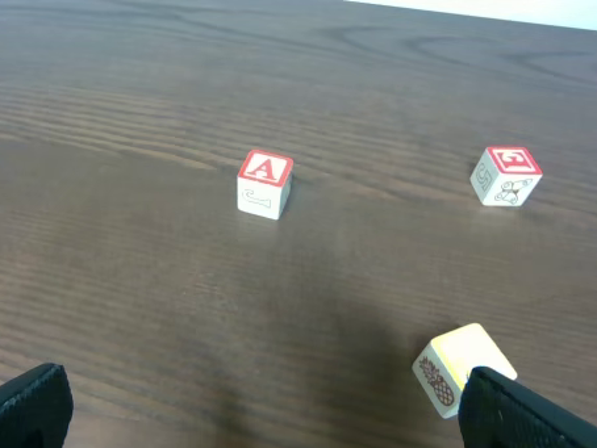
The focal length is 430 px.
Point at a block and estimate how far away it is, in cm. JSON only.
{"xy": [462, 350], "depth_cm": 19.9}
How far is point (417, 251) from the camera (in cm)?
27.7
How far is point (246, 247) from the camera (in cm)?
27.3
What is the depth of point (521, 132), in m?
0.37
